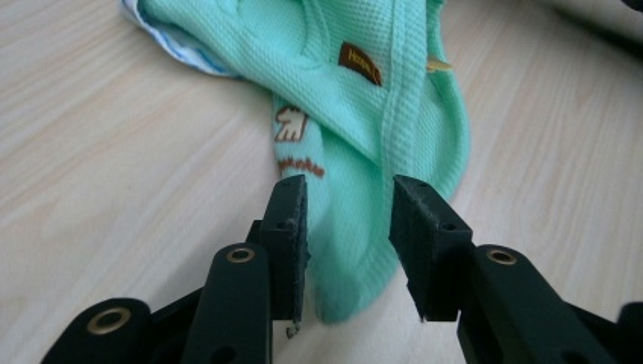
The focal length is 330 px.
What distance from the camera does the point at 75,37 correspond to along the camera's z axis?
0.567 feet

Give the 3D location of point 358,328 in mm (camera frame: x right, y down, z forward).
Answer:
(15, 59, 133)

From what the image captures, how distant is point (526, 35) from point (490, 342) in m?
0.247

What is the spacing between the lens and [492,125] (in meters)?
0.192

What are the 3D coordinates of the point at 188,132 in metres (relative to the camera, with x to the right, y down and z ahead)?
(-0.064, -0.024, 0.159)

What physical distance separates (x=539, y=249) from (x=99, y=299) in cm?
19.6

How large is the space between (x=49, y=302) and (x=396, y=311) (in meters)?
0.133

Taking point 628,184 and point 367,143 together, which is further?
point 628,184

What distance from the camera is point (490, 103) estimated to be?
0.200 metres

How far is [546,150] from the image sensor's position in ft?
0.625

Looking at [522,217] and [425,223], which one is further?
[522,217]

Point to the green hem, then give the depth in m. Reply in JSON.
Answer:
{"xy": [357, 91], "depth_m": 0.159}

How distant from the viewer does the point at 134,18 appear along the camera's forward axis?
0.167 metres

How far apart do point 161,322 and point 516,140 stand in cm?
19.9

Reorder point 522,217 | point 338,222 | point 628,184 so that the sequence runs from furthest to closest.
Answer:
point 628,184 > point 522,217 > point 338,222

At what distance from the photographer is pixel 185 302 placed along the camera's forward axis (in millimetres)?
67

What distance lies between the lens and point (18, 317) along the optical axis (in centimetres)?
11.7

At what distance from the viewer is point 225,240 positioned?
14.0 centimetres
